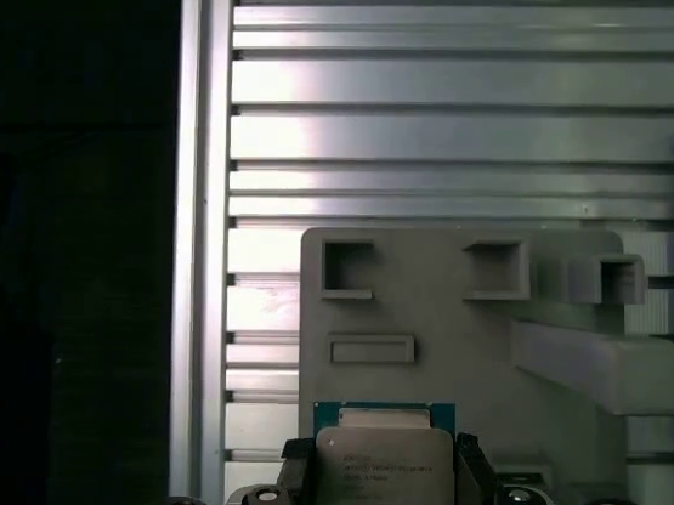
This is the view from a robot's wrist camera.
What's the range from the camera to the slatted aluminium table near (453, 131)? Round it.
0.34 m

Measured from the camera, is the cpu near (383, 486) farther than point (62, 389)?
no

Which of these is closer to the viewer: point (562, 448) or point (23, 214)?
point (562, 448)

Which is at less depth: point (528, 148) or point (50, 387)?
point (528, 148)

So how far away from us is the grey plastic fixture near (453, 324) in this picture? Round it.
0.32 m

